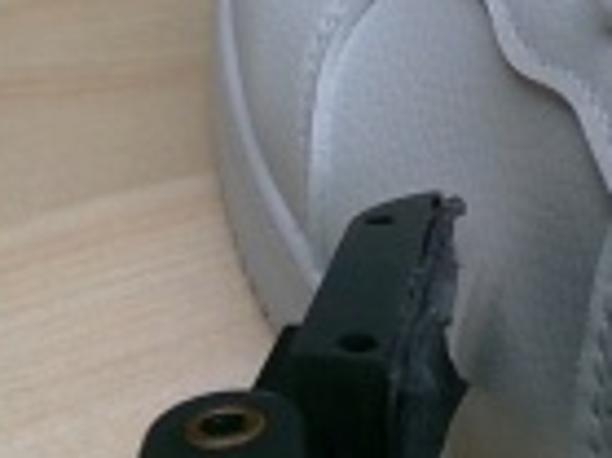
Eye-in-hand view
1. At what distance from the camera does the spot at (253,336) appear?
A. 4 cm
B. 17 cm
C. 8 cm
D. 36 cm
B.
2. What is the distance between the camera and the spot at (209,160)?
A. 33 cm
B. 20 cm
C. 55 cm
B.
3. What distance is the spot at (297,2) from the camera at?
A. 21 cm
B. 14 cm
B.
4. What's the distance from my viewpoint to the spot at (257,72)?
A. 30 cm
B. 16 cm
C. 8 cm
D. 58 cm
B.
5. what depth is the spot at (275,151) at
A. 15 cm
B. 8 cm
A.
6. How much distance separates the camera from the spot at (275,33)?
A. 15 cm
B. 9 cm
A.
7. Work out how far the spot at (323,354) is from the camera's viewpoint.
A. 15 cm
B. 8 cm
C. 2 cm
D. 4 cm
B.
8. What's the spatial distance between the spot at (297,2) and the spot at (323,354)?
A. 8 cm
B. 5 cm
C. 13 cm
A.
